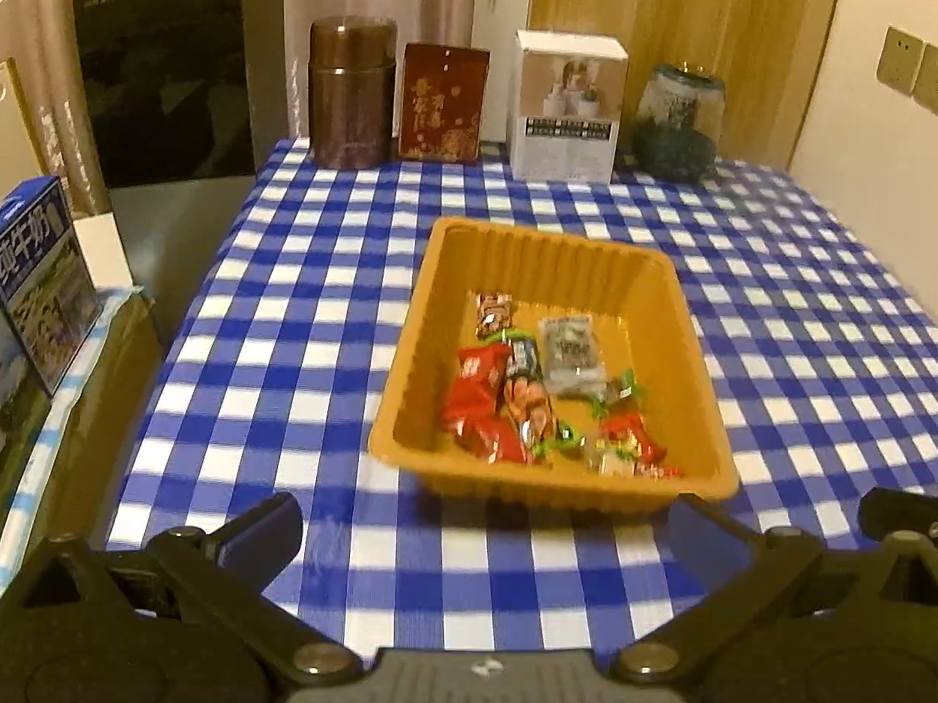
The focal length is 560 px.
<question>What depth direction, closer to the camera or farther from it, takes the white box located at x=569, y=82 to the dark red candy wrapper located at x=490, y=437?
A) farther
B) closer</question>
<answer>B) closer</answer>
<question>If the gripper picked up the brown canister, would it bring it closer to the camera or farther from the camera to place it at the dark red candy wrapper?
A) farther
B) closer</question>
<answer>B) closer</answer>
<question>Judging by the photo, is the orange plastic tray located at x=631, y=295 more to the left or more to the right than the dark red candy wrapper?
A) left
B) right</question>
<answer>B) right</answer>
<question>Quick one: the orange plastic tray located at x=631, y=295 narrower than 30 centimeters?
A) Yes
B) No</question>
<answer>A) Yes</answer>
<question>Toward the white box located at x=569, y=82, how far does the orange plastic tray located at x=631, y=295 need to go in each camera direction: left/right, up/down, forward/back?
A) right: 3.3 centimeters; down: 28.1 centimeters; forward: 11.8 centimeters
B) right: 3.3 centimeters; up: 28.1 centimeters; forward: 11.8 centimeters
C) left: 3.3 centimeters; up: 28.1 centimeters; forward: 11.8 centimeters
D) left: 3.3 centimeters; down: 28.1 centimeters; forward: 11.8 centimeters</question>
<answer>C) left: 3.3 centimeters; up: 28.1 centimeters; forward: 11.8 centimeters</answer>
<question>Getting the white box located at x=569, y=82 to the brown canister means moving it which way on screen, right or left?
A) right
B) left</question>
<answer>B) left</answer>
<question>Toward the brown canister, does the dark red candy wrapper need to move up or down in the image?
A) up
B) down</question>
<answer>A) up</answer>
